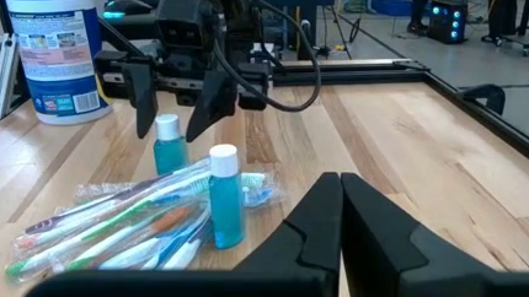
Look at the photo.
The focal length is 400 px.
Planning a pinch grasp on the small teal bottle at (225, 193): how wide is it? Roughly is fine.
3 cm.

